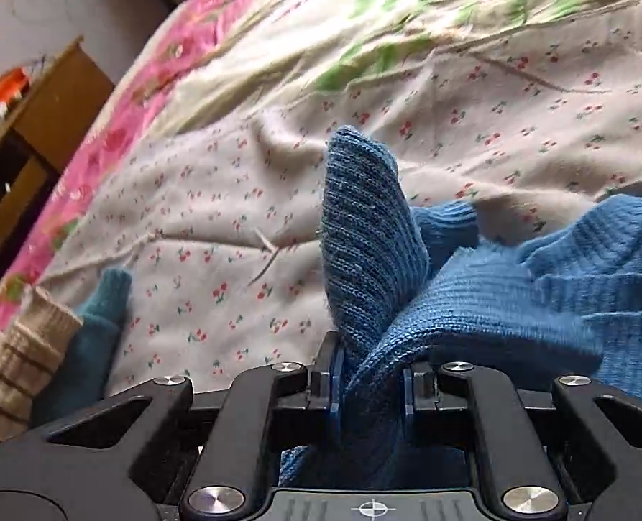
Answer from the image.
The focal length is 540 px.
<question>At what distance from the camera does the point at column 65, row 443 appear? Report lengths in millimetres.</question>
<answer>74mm</answer>
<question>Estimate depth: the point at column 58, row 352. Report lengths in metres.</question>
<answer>0.405m</answer>
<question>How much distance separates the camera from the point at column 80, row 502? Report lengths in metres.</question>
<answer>0.057m</answer>
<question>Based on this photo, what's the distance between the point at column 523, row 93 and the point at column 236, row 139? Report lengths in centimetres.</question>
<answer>31.5cm</answer>
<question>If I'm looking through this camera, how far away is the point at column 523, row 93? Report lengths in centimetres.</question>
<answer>37.6cm</answer>
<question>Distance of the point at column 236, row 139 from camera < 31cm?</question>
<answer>no</answer>
